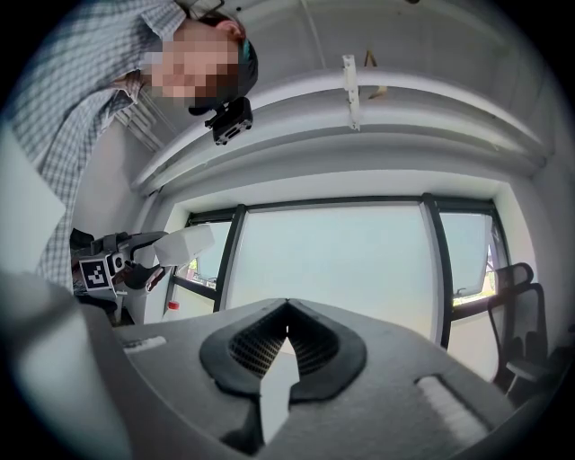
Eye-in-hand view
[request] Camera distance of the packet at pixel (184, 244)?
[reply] Roughly 192 millimetres
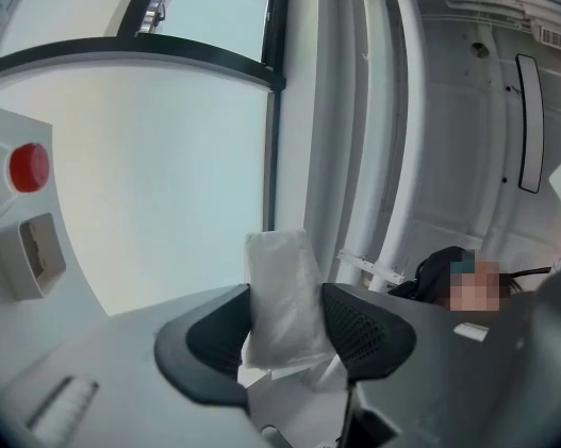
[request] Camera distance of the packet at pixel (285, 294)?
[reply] Roughly 100 millimetres
